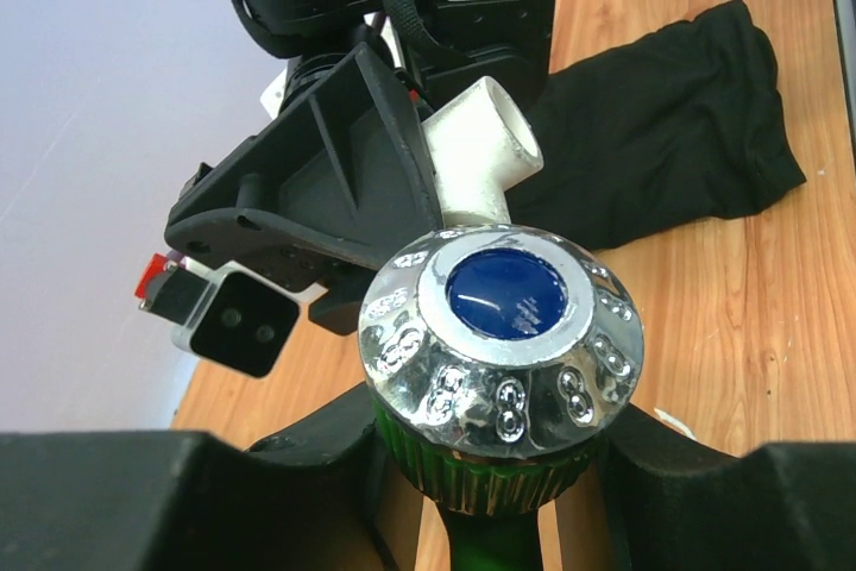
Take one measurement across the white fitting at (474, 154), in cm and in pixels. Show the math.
True size ≈ 3.1 cm
Edge pixels: (434, 163), (535, 141)
Apparent size = √((535 - 434)² + (163 - 141)²) = 103 px
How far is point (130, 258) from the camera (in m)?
0.624
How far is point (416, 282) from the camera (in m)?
0.081
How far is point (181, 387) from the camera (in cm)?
66.3
